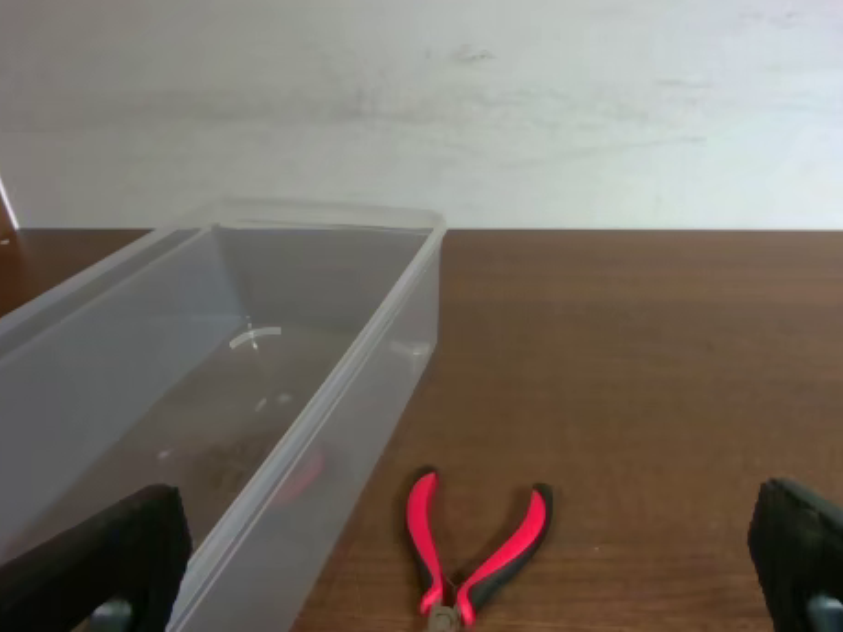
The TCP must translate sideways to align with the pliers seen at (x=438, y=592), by 1.5 cm left.
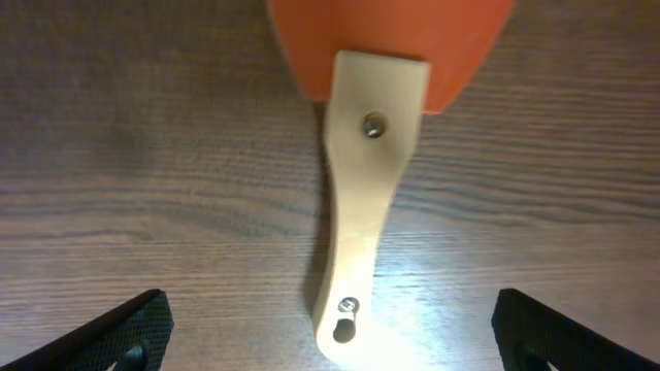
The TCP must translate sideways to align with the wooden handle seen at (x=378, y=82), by 1.9 cm right.
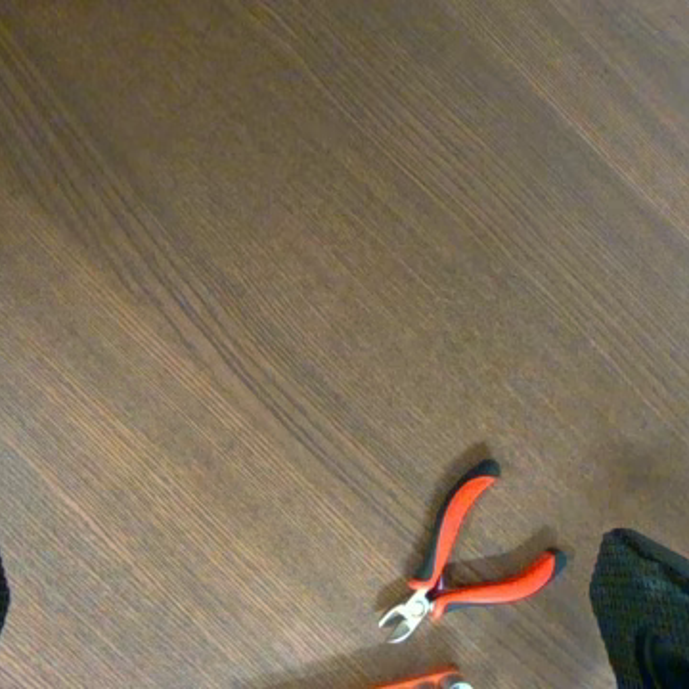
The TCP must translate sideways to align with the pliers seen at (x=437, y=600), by 7.2 cm right.
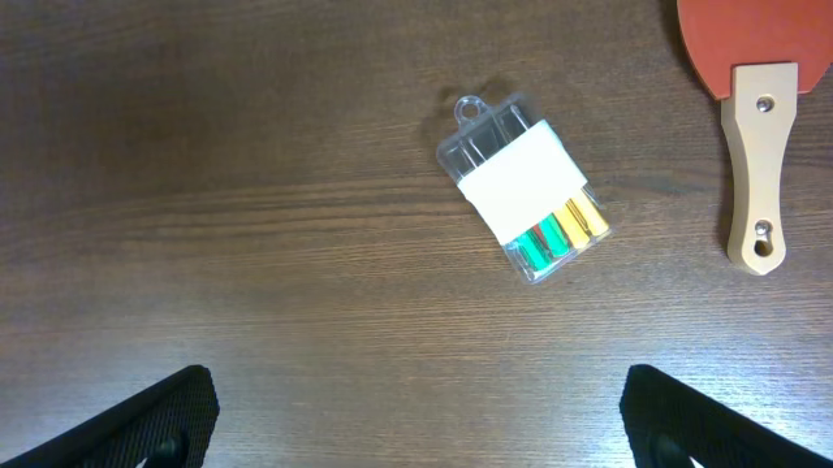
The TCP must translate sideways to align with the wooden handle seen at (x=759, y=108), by 21.6 cm right.
